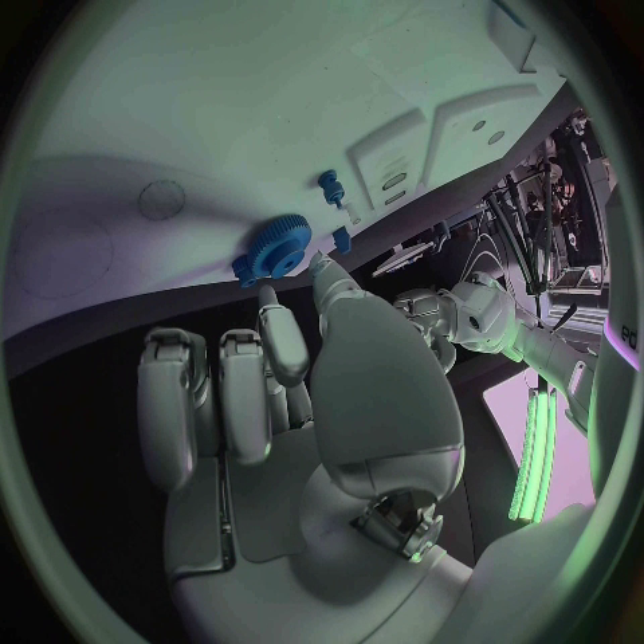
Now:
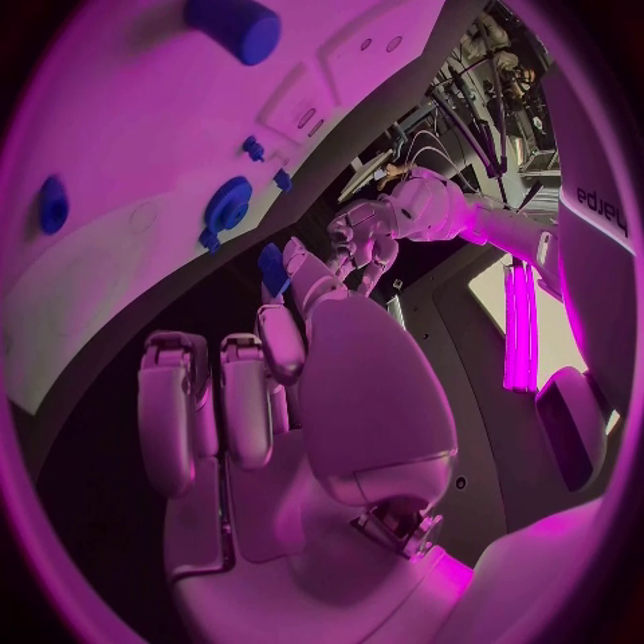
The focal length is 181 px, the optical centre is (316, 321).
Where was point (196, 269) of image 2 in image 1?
[219, 292]
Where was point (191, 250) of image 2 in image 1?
[218, 271]
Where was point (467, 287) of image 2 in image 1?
[481, 397]
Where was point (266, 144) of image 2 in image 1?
[345, 189]
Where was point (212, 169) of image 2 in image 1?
[274, 186]
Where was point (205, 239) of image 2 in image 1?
[239, 268]
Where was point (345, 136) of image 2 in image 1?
[409, 217]
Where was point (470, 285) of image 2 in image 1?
[484, 395]
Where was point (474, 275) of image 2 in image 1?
[490, 385]
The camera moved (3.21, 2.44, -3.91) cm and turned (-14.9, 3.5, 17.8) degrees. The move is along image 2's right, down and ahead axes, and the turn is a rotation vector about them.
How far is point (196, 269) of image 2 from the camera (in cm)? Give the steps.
In image 1: (219, 292)
Lens distortion: too large to triangulate
Depth by eye ≈ 24.7 cm
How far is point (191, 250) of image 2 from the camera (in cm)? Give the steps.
In image 1: (218, 271)
Lens distortion: too large to triangulate
Depth by eye ≈ 17.8 cm
